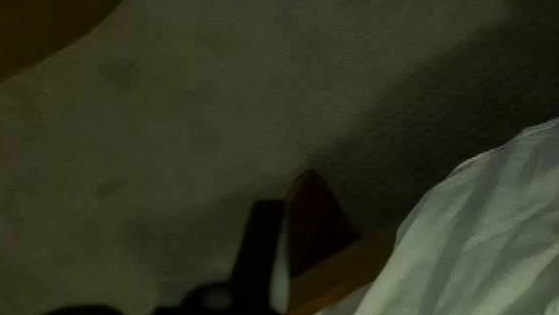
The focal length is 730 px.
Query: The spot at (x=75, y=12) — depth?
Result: I'd estimate 130.7cm.
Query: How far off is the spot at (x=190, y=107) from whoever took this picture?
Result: Roughly 146.9cm from the viewpoint.
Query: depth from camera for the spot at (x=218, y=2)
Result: About 136.0cm.
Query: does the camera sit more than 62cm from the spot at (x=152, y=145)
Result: yes
